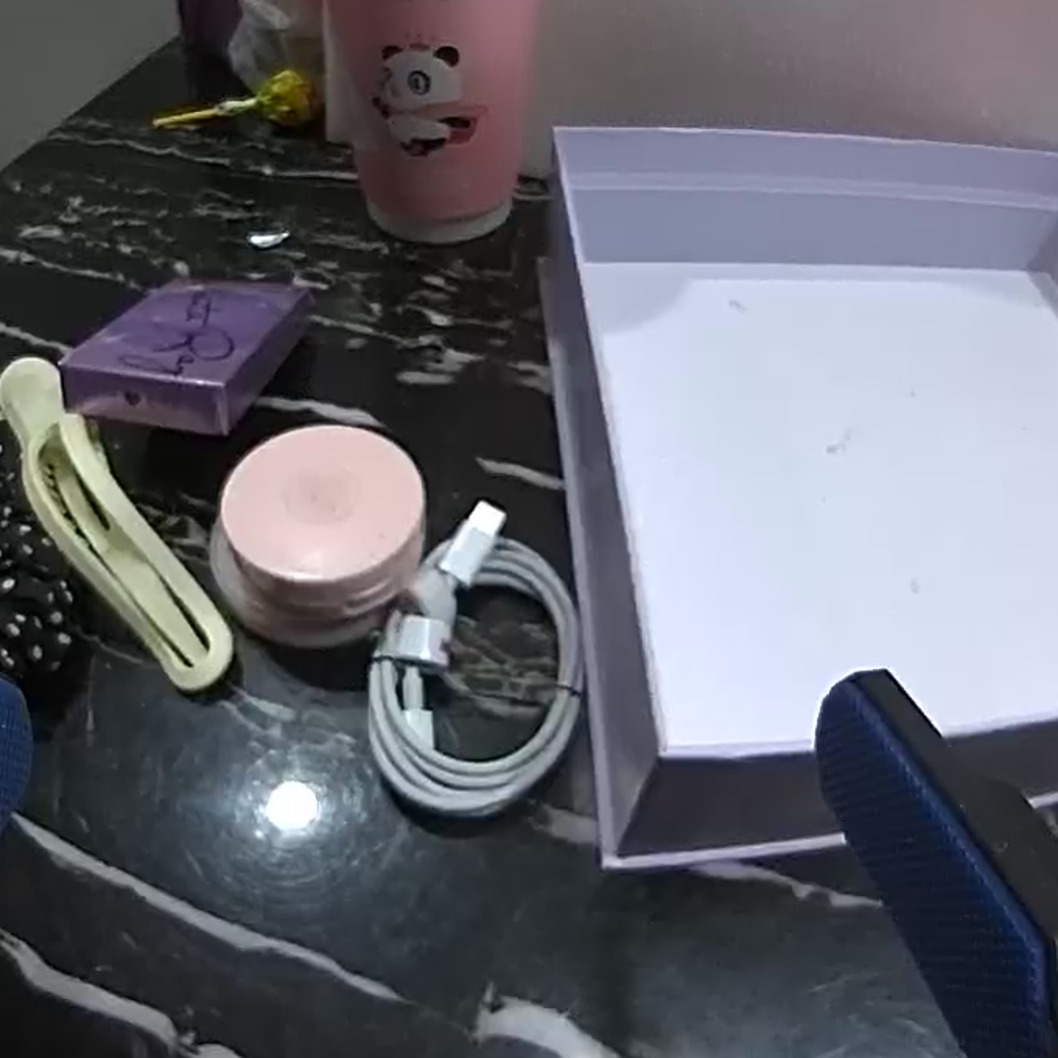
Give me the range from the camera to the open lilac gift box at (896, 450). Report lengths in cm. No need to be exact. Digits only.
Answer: 27
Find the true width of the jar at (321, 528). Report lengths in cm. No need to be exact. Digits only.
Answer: 5
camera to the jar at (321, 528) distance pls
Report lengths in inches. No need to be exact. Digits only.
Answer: 9
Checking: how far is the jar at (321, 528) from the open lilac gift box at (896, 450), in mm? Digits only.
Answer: 180
